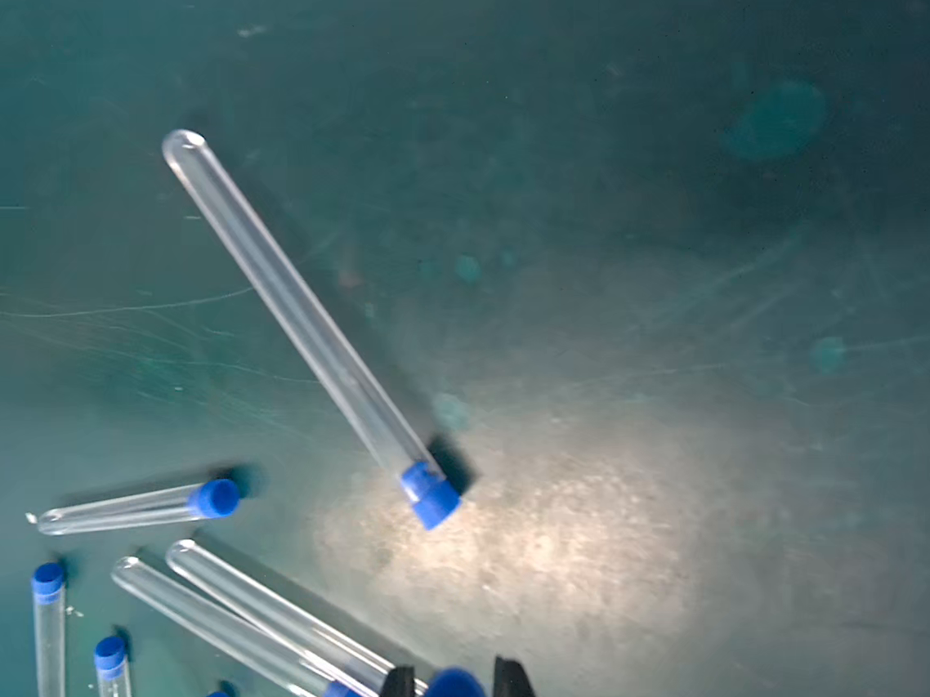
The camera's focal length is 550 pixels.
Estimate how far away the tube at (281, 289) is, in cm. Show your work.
Physical span ≈ 16.4 cm
Endpoints: (169, 133), (446, 516)
Apparent span = sqrt((446 - 169)^2 + (516 - 133)^2) = 473 px
Depth = focal length * physical span / apparent span = 550 * 16.4 / 473 = 19.1 cm
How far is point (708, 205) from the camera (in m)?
0.14
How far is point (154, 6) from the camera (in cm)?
19.7
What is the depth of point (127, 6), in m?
0.20
